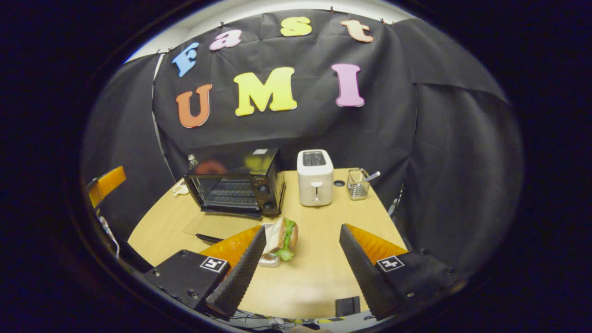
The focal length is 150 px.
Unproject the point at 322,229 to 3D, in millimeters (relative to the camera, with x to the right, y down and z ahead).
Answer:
(77, 214, 436)

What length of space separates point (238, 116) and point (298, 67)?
459 millimetres

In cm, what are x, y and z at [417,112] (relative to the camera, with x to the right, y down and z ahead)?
(72.7, -39.3, 61.4)

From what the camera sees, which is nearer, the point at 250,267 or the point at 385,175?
the point at 250,267

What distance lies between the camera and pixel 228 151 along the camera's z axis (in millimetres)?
838

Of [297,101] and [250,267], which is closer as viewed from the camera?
[250,267]

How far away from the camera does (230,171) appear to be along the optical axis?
44.1cm

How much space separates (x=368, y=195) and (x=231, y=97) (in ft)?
2.973

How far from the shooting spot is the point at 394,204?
3.161 ft

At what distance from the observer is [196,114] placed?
0.728 m

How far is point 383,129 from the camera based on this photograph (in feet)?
2.409

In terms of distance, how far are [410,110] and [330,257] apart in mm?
950

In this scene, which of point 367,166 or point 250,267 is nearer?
point 250,267

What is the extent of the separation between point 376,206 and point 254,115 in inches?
30.61

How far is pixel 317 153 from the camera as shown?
2.062 feet

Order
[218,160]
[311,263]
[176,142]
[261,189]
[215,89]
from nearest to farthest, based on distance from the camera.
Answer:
[311,263] < [261,189] < [218,160] < [215,89] < [176,142]

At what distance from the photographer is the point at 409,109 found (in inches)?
25.13

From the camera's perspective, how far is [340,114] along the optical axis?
2.374 ft

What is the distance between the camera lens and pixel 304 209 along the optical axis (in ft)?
1.745

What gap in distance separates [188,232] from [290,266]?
409 millimetres

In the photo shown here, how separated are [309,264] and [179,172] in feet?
3.897

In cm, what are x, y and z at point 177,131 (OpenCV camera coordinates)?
(-86.2, -31.2, 76.6)

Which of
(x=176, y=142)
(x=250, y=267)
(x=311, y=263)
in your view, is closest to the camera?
(x=250, y=267)
